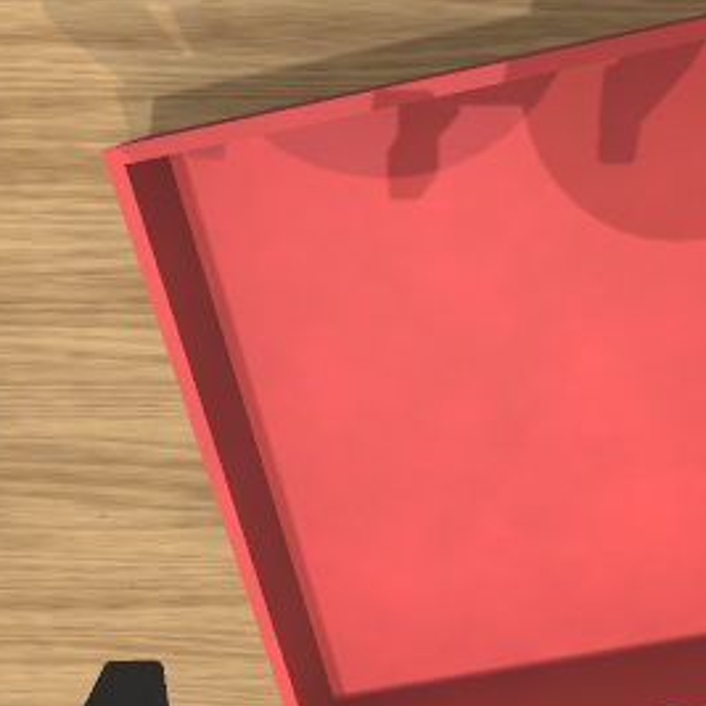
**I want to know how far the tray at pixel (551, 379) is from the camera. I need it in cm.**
Approximately 34.4 centimeters.

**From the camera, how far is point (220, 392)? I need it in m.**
Roughly 0.338 meters from the viewpoint.

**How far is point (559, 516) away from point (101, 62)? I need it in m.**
About 0.209 meters, straight-line.

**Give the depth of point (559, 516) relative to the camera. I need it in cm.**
About 35.8 centimeters.

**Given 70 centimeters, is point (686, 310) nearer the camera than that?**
yep

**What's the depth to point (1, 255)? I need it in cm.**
35.8 centimeters from the camera.

